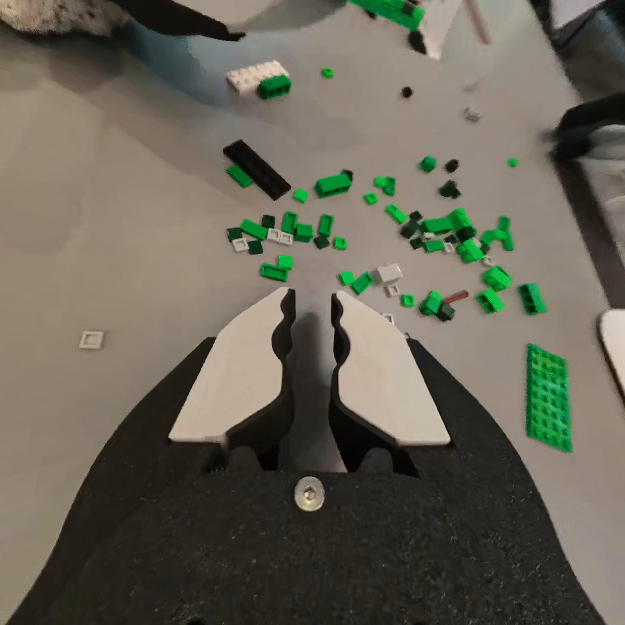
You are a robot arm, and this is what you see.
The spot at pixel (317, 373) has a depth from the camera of 147 mm.
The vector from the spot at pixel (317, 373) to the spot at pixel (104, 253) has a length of 129 mm.
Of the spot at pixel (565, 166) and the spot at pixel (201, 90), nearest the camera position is the spot at pixel (201, 90).
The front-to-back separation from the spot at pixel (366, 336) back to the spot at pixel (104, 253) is 42 mm.
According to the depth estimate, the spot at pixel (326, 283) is 166 mm from the camera.
